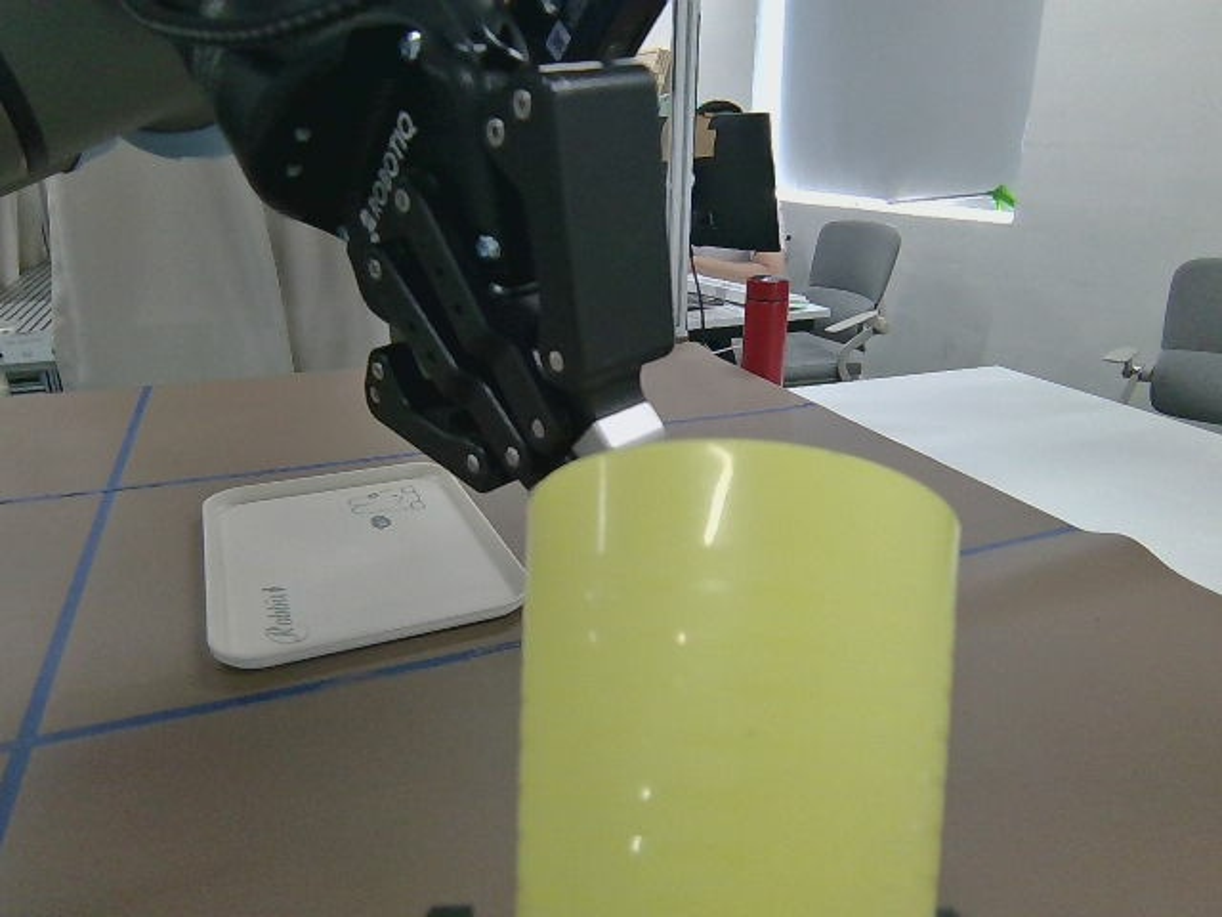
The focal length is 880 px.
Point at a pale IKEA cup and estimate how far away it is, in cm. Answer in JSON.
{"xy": [736, 644], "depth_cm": 12.5}
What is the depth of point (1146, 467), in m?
1.214
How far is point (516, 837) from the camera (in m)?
0.433
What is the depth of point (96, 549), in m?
0.730
